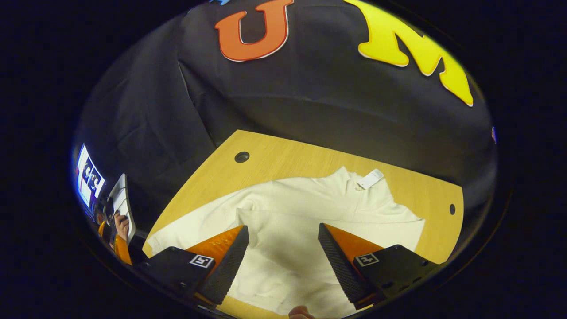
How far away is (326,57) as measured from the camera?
0.245 metres

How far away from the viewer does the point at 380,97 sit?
26.6cm

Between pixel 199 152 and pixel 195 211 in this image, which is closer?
pixel 195 211

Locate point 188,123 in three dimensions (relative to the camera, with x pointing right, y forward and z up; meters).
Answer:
(-0.512, 0.603, 0.239)

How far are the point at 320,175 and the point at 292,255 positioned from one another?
0.858ft

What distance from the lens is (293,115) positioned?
1.463 feet

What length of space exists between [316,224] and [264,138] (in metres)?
0.406

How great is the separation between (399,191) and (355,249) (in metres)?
0.391

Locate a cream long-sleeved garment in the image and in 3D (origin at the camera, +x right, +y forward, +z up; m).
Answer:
(305, 221), at (0.050, 0.305, -0.156)

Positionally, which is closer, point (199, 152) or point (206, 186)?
point (206, 186)

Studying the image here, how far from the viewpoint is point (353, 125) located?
0.378 meters

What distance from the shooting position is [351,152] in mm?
457

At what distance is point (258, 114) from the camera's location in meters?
0.504

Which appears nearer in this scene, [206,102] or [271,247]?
[271,247]

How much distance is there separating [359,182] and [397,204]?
14.6cm

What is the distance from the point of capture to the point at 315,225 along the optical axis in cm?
29.5

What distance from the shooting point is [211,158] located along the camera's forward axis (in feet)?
1.673

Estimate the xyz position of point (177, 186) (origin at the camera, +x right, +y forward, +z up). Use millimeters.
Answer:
(-753, 789, -186)

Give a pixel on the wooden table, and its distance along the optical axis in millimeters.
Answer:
[283, 157], 476 millimeters
